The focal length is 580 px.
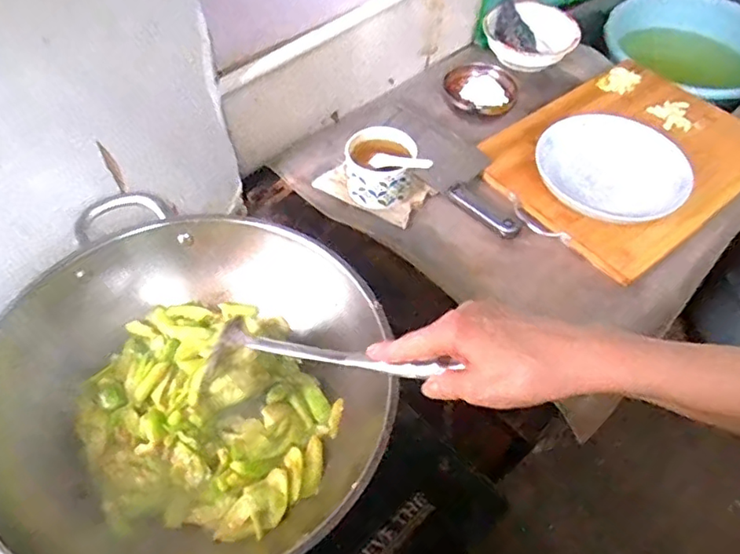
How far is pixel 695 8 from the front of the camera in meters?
1.144

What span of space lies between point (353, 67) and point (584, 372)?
2.081 ft

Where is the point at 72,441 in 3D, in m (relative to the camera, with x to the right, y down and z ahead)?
(-0.262, 0.145, 0.510)

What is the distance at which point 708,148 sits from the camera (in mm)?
811

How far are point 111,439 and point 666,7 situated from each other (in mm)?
1261

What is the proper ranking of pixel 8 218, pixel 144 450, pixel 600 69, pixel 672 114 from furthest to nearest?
pixel 600 69, pixel 672 114, pixel 8 218, pixel 144 450

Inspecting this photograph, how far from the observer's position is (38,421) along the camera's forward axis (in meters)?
0.490

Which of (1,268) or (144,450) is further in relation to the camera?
(1,268)

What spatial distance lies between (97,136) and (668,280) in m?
0.670

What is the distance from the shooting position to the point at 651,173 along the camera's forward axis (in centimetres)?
73.1

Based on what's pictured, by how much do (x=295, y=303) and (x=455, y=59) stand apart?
56.8 cm

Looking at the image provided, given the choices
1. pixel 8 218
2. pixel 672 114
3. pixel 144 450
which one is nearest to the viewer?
pixel 144 450

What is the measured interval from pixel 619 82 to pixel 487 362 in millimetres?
714

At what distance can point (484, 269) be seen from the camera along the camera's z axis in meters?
0.687

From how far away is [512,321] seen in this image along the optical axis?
0.363 meters

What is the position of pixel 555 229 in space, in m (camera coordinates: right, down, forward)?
(0.235, -0.060, 0.734)

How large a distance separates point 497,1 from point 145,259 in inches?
28.27

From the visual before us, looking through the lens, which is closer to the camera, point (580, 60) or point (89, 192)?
point (89, 192)

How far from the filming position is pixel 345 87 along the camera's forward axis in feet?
2.789

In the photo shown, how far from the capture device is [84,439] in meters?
0.517

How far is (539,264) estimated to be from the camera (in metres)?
0.699

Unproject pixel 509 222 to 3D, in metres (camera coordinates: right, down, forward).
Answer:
(0.174, -0.068, 0.724)

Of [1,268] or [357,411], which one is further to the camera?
[1,268]
